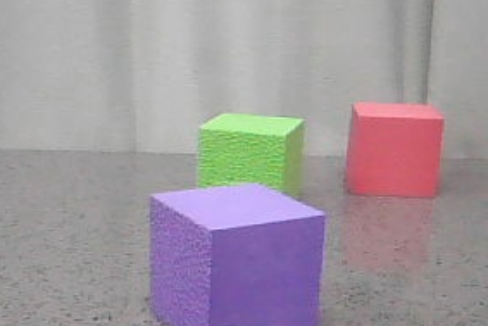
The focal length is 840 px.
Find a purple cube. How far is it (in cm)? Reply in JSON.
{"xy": [237, 250], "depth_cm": 36.2}
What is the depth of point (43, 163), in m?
0.713
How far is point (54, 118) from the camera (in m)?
0.751
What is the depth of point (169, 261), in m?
0.392
